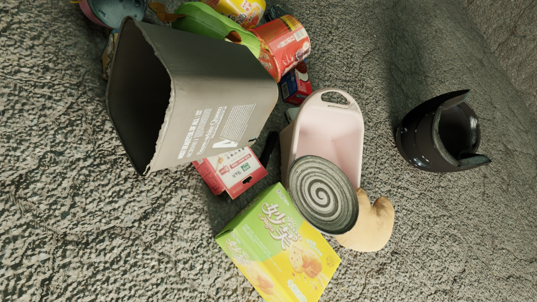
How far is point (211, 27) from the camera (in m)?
0.734
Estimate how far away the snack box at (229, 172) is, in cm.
74.9
